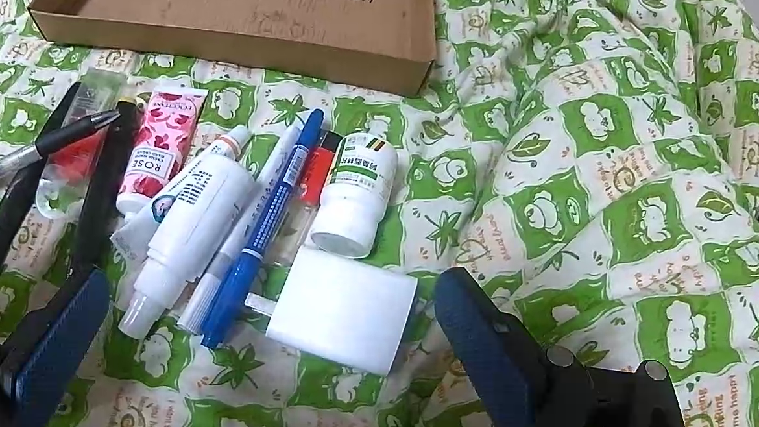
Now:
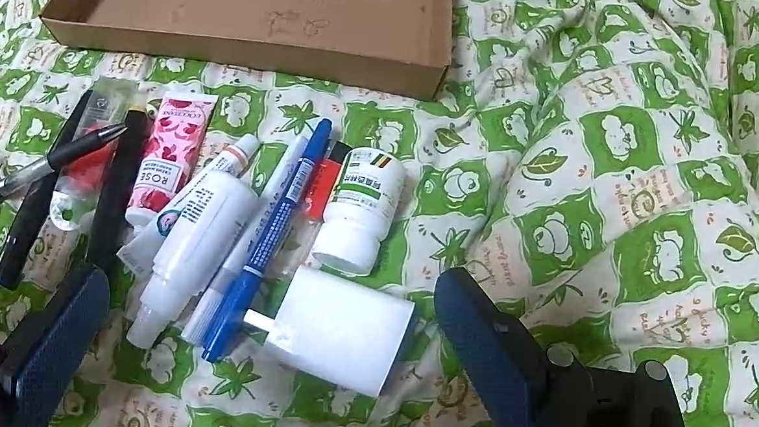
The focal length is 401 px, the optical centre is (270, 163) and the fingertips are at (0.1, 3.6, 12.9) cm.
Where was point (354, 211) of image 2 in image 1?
[353, 191]
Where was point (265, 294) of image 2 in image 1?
[263, 280]
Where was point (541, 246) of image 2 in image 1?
[532, 221]
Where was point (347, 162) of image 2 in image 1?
[342, 147]
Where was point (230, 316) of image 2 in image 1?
[230, 301]
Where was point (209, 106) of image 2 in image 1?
[199, 99]
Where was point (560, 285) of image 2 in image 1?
[554, 254]
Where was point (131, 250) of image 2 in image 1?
[124, 235]
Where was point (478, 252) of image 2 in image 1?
[471, 231]
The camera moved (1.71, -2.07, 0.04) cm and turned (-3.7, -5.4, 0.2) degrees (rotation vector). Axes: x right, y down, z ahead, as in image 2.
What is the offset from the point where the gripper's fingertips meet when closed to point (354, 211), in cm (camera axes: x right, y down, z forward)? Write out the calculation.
Same point in image 1: (353, 191)
Lens distortion: small
Corrected for the turn = (353, 191) rotated by (3.7, 5.4, -0.2) degrees = (393, 165)
Shift in y = 165 - 211 = -46 px
Pixels from centre = 165 - 163 = 2 px
Depth = (focal length · move down - pixels from centre · move ahead) / shift = (401 · (-2.07) - 2 · 0.04) / (-46) = (-830.07 - 0.08) / (-46) = -830.15 / (-46) = 18.0 cm
Right of the camera = (x - centre x) · depth / focal length = (354 - 270) · 18.0 / 401 = 3.8 cm
Down from the camera = (y - centre y) · depth / focal length = (211 - 163) · 18.0 / 401 = 2.2 cm
Offset = (right, down, depth) - fingertips = (3.8, 2.2, 18.0) - (0.1, 3.6, 12.9) = (3.7, -1.4, 5.1) cm
Between the fingers? no
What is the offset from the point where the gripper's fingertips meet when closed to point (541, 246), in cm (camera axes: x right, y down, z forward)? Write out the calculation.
Same point in image 1: (532, 221)
Lens distortion: too large to triangulate
Estimated depth ≈ 15.1 cm
Right of the camera ≈ 12.4 cm
Down from the camera ≈ 3.8 cm
Offset = (right, down, depth) - fingertips = (12.4, 3.8, 15.1) - (0.1, 3.6, 12.9) = (12.3, 0.2, 2.2) cm
Between the fingers? no
